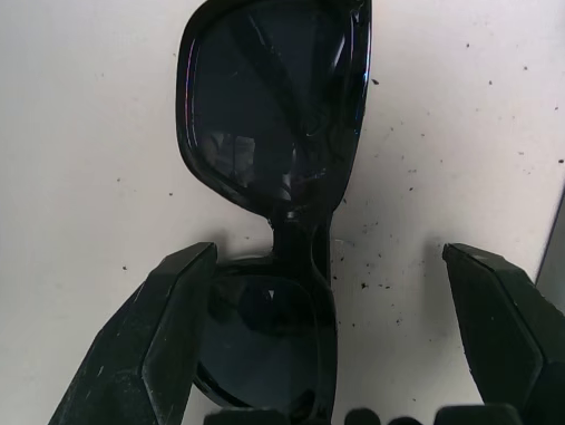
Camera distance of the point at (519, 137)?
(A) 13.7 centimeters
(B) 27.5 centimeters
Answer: (A)
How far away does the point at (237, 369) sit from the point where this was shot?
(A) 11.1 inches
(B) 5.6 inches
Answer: (B)
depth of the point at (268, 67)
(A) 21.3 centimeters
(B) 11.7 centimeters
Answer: (B)
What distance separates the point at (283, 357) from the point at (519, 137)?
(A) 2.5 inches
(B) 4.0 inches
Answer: (B)
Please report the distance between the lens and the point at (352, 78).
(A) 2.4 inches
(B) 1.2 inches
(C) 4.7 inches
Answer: (C)
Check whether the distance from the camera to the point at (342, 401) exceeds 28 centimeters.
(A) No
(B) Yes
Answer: (A)
